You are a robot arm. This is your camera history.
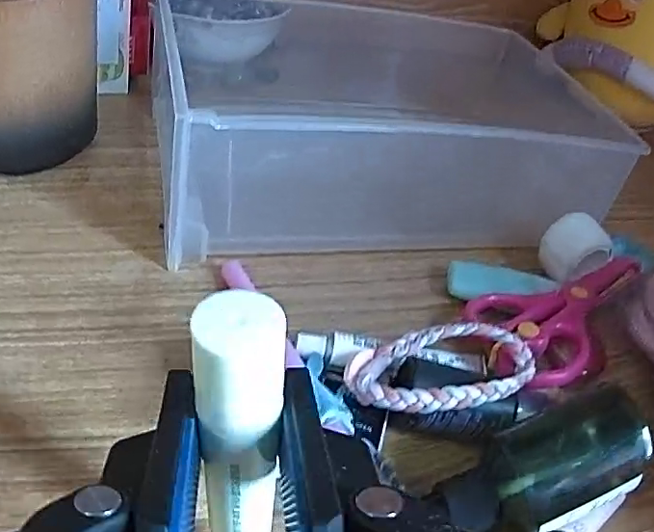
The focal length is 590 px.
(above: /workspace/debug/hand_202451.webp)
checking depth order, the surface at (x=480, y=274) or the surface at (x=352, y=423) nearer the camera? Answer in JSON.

{"answer": "surface at (x=352, y=423)"}

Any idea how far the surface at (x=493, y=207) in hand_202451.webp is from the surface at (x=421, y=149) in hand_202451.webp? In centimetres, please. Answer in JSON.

{"answer_cm": 6.5}

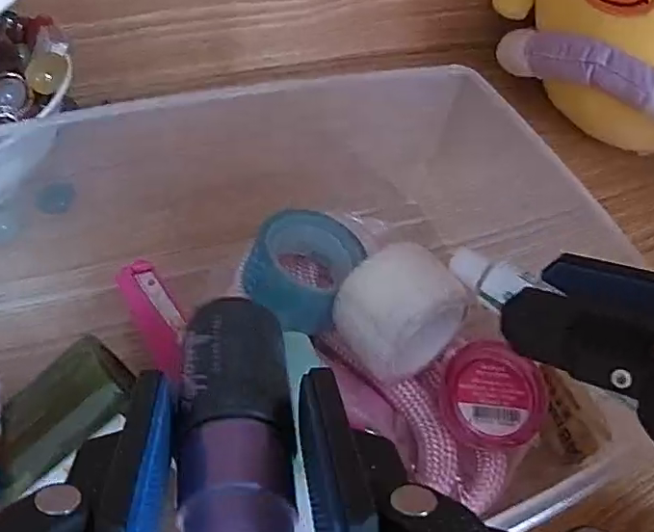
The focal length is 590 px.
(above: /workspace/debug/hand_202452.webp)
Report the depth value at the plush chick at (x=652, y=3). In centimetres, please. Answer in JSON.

{"answer_cm": 25.9}

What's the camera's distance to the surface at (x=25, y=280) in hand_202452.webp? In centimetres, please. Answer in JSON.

{"answer_cm": 20.9}

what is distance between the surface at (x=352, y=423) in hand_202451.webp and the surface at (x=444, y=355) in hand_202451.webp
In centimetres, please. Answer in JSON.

{"answer_cm": 5.0}

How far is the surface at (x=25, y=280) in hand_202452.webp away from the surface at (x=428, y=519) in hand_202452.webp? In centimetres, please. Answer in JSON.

{"answer_cm": 18.9}

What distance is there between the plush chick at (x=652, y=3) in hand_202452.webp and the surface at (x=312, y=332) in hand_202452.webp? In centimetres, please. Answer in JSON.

{"answer_cm": 25.2}

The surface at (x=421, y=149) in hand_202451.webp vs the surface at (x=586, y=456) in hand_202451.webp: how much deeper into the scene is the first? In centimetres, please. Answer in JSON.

{"answer_cm": 7.8}

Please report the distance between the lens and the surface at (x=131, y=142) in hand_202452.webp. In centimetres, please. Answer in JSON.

{"answer_cm": 18.6}

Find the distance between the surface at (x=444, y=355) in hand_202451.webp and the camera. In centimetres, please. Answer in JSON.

{"answer_cm": 23.0}

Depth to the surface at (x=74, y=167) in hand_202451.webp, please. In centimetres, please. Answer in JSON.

{"answer_cm": 29.5}

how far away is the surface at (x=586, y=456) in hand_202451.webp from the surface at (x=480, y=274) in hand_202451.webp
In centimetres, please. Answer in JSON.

{"answer_cm": 12.3}

